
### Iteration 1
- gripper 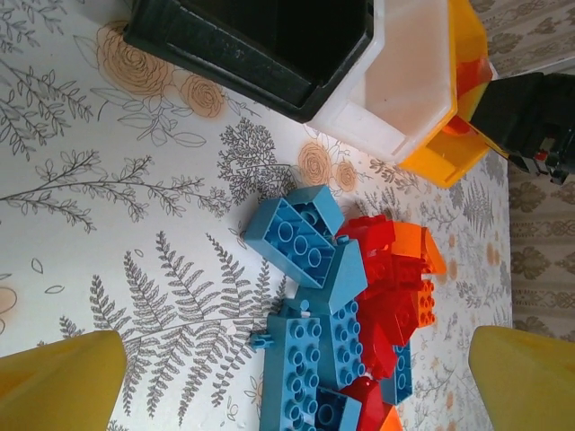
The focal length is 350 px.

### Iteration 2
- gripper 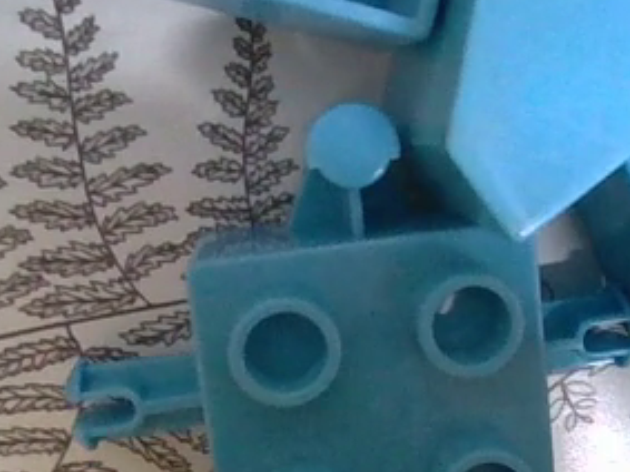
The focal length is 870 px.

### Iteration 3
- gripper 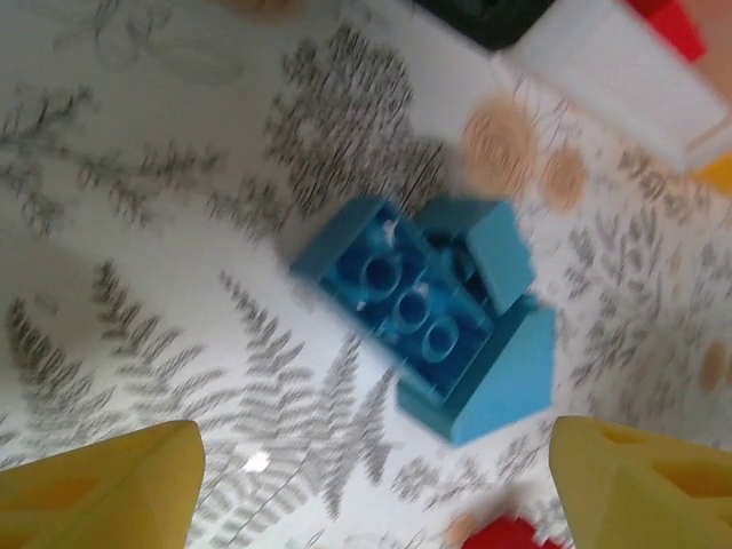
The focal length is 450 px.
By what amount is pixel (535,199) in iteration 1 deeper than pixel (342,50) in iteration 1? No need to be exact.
521 millimeters
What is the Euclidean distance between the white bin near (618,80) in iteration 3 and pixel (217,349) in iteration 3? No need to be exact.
152 millimeters
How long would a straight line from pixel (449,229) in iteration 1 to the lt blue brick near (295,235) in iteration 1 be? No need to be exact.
326 millimeters
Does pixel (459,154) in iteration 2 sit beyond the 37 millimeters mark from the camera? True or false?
true
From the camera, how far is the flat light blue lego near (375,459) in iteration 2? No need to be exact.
76 millimeters
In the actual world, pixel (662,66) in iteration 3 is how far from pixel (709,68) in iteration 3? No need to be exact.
56 millimeters
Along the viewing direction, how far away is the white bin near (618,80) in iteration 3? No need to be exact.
144 millimeters
